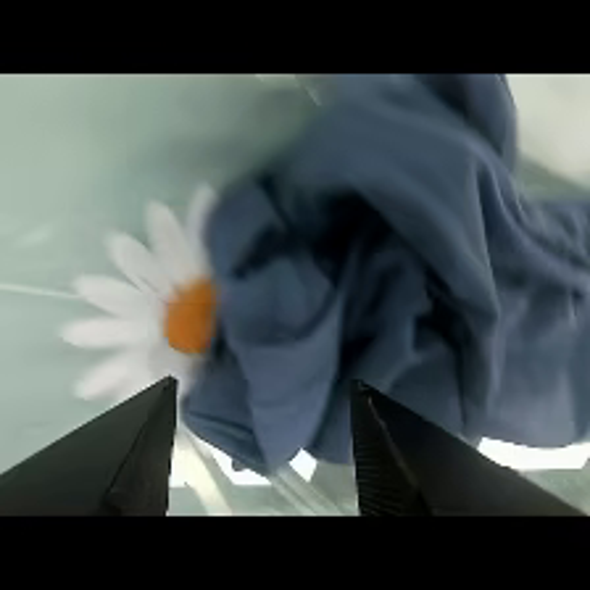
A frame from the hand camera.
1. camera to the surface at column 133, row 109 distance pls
Depth: 25 centimeters.
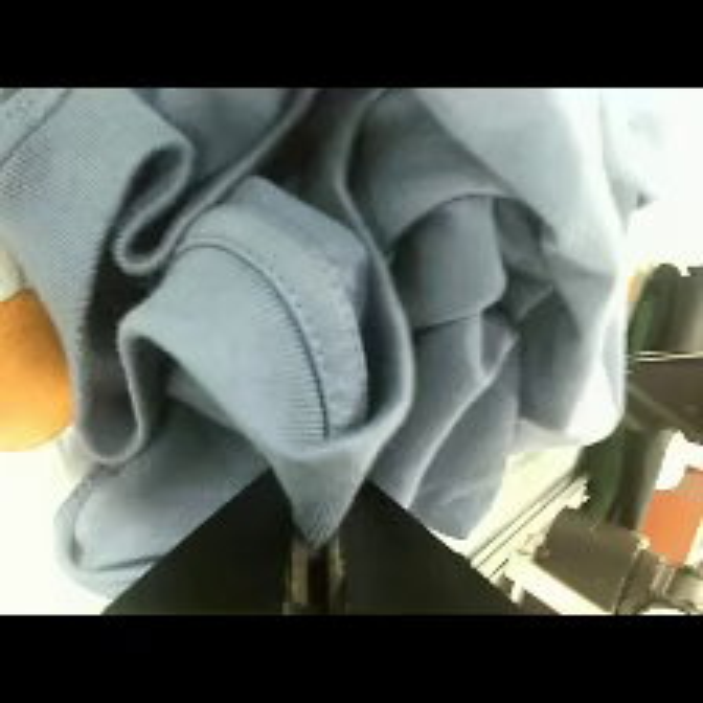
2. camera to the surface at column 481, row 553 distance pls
Depth: 51 centimeters.
